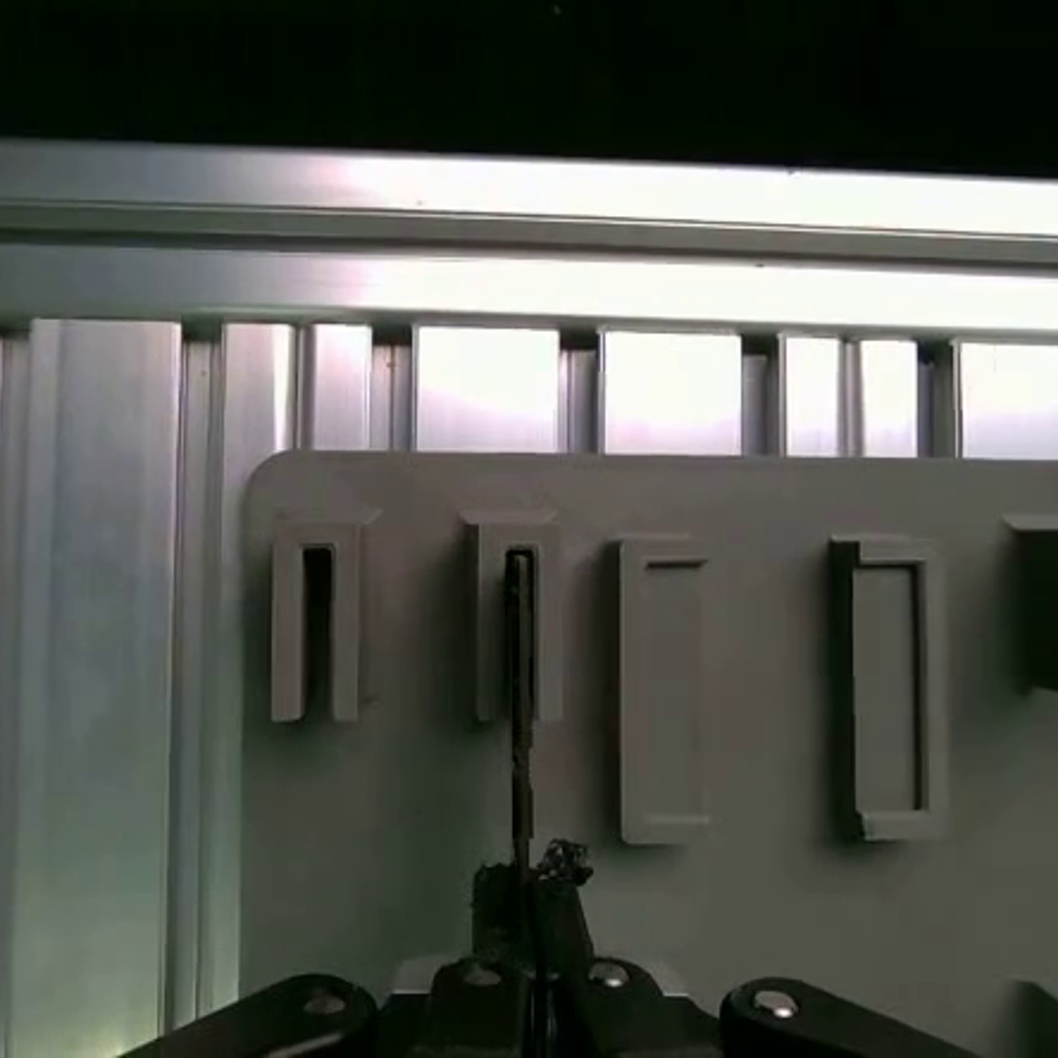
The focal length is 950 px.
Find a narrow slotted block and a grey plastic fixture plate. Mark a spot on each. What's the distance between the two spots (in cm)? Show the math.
Narrow slotted block: at (663, 654), depth ~ 18.4 cm
Grey plastic fixture plate: at (880, 742), depth ~ 18.5 cm
Gap in the image plane ~ 4.7 cm
Depth gap = 18.5 - 18.4 = 0.1 cm
Total distance = sqrt(gap in the image plane**2 + depth gap**2) = sqrt(4.7**2 + 0.1**2) = 4.7 cm
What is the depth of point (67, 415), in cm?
19.2
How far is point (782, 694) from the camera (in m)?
0.19
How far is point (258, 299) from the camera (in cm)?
19.6
